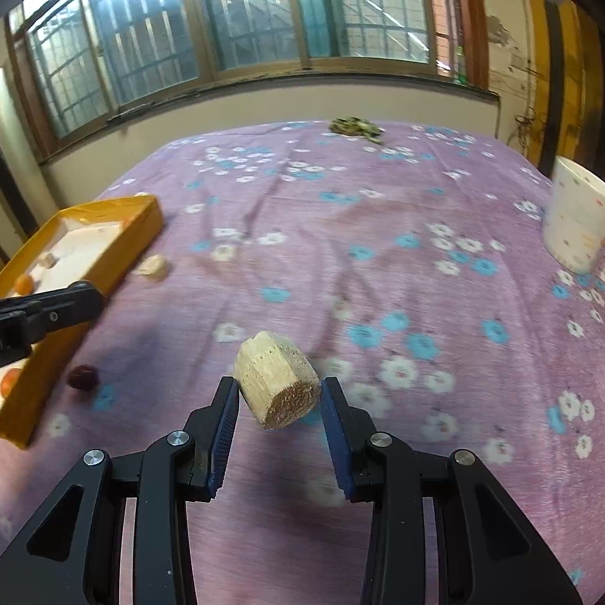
**Question:** Based on this photo, what's the distance between the beige cylindrical chunk at pixel [275, 383] and the dark fruit at pixel [83, 376]?
**Answer:** 0.165 m

**Question:** How wide is the beige cylindrical chunk at pixel [275, 383] where the fingers would close on it?
**Answer:** 0.031 m

**Question:** Please tell me the depth of the dark fruit at pixel [83, 376] as seen from the camera.
**Answer:** 0.178 m

**Question:** Of the beige cylindrical chunk at pixel [275, 383] and the tray at pixel [124, 251], which lies nearer to the camera?
**Answer:** the beige cylindrical chunk

